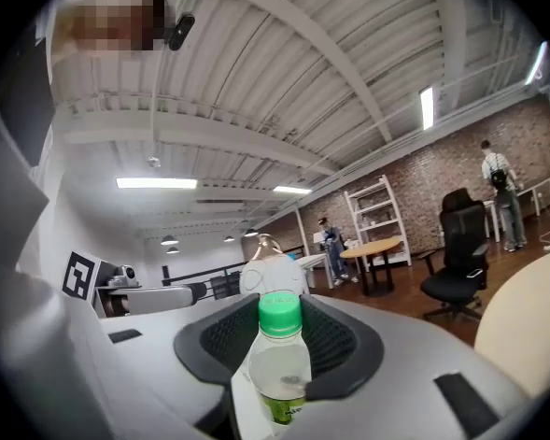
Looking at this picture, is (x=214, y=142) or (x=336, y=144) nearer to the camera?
(x=214, y=142)

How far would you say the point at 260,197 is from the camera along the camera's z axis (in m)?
4.149

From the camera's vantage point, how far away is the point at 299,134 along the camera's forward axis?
93.45 inches

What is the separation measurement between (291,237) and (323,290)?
3071mm

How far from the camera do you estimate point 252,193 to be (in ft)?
13.099

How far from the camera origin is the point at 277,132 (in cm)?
222.0

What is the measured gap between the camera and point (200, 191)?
10.202 feet

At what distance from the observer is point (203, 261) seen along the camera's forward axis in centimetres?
549.8

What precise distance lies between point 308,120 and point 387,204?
8.746 feet

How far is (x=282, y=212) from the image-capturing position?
582.3cm

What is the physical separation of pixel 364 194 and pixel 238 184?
130.51 inches

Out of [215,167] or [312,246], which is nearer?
[215,167]

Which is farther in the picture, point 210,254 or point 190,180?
point 210,254

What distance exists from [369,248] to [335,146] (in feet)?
7.861

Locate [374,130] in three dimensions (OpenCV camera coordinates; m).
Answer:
(2.140, -1.967, 2.339)

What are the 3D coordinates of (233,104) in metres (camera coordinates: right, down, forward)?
(-0.557, -1.525, 1.526)

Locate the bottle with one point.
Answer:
(279,368)

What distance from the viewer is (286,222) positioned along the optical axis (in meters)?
5.807
